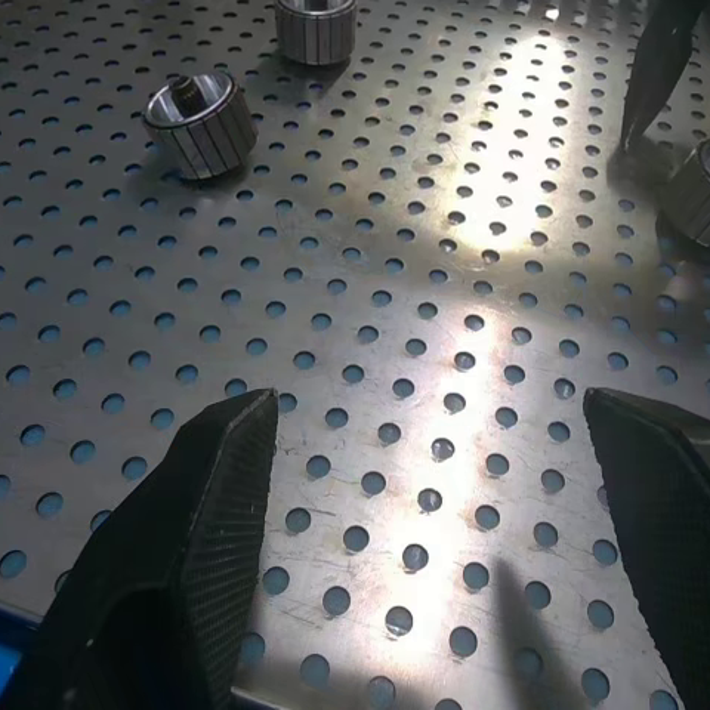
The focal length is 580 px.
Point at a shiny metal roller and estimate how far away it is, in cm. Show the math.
Position in the image: (197, 117)
Edges: (166, 152), (242, 95)
Size in the image = √((242 - 166)² + (152 - 95)²) = 95 px
Physical size ≈ 3.2 cm
Distance = focal length · physical size / size in the image = 580 · 3.2 / 95 = 19.5 cm
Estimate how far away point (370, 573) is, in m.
0.14
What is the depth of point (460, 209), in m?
0.21
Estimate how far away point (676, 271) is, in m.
0.20
